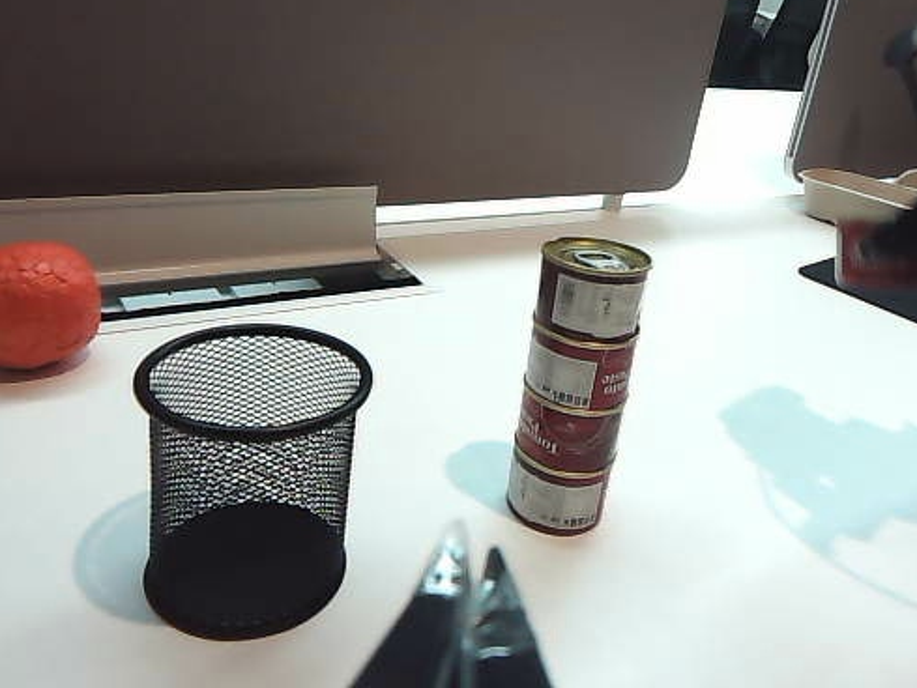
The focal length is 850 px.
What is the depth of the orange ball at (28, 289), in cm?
48.3
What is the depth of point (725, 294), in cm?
77.9
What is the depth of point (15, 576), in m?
0.349
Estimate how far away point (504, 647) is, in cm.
8.0
